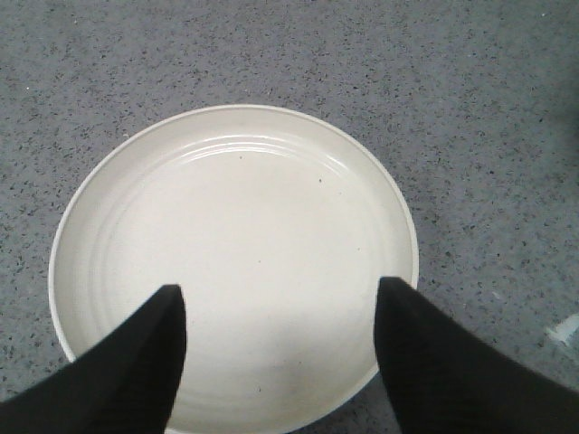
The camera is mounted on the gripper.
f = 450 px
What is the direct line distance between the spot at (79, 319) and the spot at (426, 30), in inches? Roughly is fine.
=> Estimated: 14 inches.
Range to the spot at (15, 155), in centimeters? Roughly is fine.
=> 32 centimeters or so.
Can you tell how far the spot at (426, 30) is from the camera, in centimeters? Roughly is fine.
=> 39 centimeters.
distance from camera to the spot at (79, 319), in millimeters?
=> It's 234 millimeters away.
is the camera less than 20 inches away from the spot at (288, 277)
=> Yes
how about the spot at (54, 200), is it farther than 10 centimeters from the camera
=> Yes
